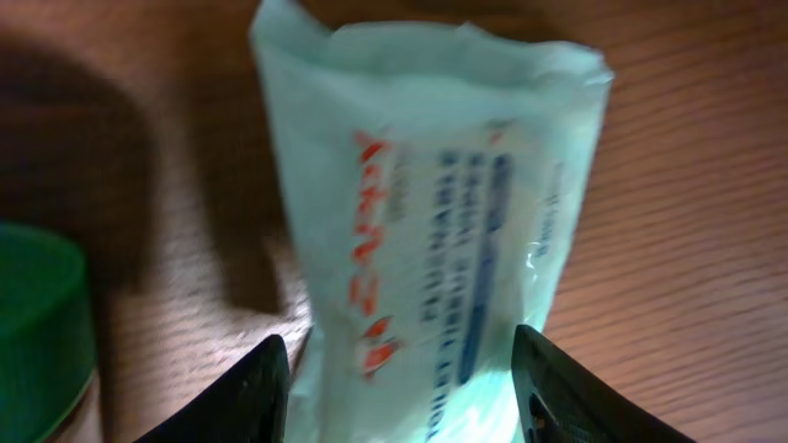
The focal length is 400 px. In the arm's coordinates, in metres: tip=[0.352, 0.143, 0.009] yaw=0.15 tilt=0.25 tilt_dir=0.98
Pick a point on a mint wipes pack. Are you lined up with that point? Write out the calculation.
Mint wipes pack: pixel (436, 117)
Going straight down, the gripper lands at: (389, 366)
Error right in the picture ≈ 0.011 m
Error up in the picture ≈ 0.057 m
Picture right, in the arm's axes = (cos(yaw), sin(yaw)) = (cos(0.15), sin(0.15)) = (0.989, 0.149)
Picture up, in the arm's axes = (-sin(yaw), cos(yaw)) = (-0.149, 0.989)
Move = error right · picture right + error up · picture up = 0.011 · (0.989, 0.149) + 0.057 · (-0.149, 0.989) = (0.002, 0.058) m
New position = tip + move = (0.352, 0.143) + (0.002, 0.058) = (0.354, 0.201) m
Length of the move = √(0.002² + 0.058²) = 0.058 m
Lined up (within 0.02 m)? 0.058 ≥ 0.02, so no
